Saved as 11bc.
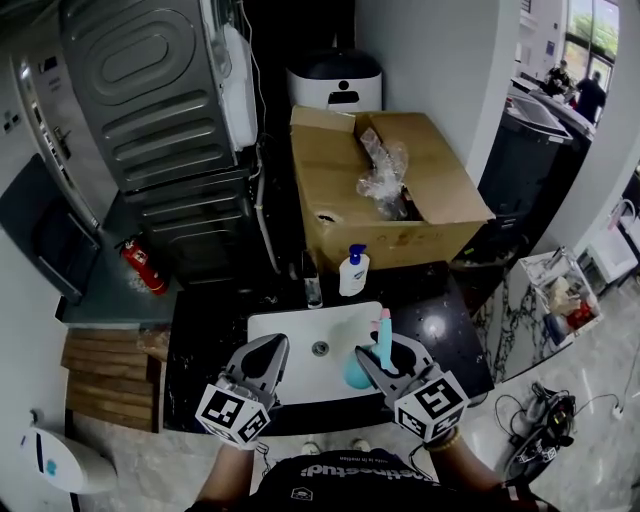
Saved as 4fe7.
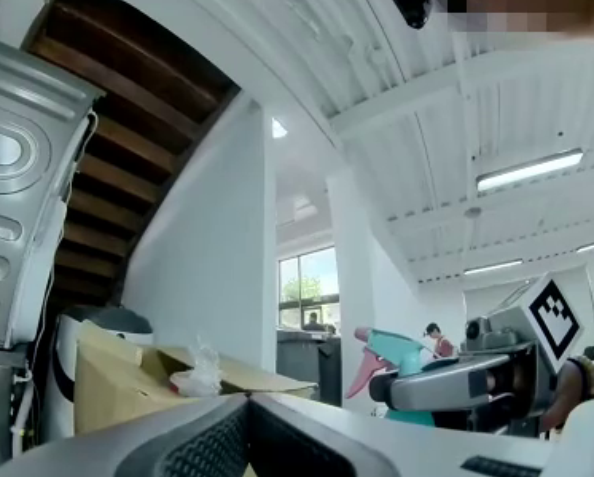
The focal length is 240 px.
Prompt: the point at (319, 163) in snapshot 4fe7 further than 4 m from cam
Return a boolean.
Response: false

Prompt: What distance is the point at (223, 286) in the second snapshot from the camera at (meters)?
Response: 1.10 m

